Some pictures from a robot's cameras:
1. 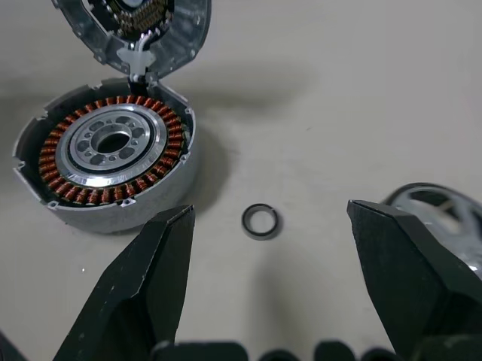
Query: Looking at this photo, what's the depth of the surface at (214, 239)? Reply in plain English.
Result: Approximately 15.3 centimeters.
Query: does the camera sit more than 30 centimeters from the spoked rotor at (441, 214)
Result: No
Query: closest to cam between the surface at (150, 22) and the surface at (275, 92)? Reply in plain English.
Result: the surface at (150, 22)
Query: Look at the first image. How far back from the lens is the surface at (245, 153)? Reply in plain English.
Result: Looks like 18.3 centimeters.
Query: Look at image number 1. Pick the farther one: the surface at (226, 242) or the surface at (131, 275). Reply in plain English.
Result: It's the surface at (226, 242).
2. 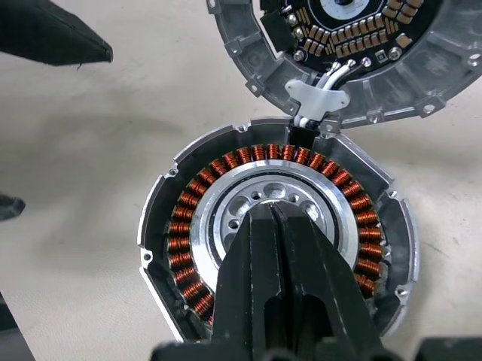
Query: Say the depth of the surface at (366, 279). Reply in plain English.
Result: It's about 9.9 centimeters away.
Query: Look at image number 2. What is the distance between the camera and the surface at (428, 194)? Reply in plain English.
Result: I'd say 13.3 centimeters.
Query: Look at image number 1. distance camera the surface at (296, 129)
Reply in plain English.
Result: About 19.1 centimeters.
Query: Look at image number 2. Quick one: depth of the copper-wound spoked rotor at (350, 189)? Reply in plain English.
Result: It's about 11.1 centimeters away.
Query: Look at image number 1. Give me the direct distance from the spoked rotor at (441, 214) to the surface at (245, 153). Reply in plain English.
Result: Somewhere around 10.9 centimeters.
